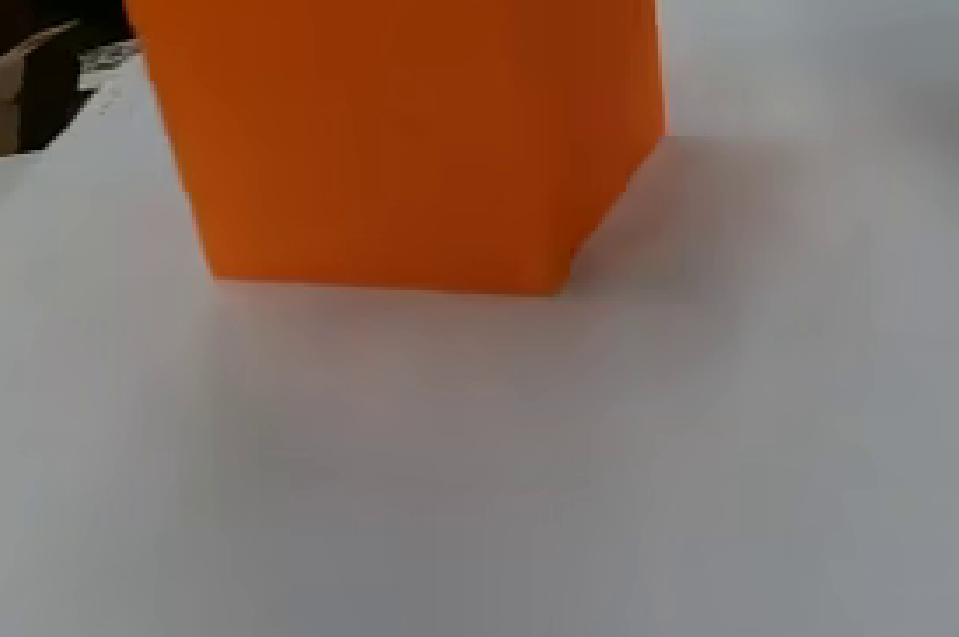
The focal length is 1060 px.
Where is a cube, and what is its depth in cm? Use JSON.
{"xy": [404, 68], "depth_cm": 11.0}
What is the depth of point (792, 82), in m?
0.166
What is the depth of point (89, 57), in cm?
182.4
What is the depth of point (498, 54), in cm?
10.5
